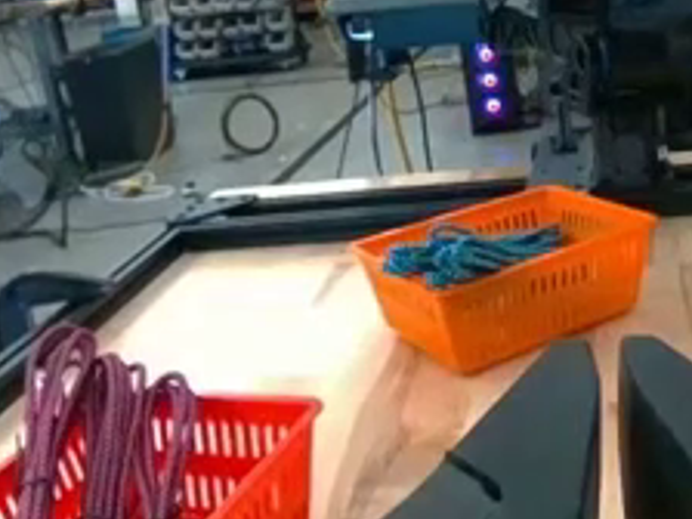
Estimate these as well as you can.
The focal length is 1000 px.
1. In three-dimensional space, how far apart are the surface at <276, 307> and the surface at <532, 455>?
I'd say 19.0 in.
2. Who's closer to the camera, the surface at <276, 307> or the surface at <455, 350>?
The surface at <455, 350> is nearer.
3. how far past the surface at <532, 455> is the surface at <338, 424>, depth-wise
By about 14.3 in.
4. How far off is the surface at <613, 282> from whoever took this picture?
Around 18.0 in.
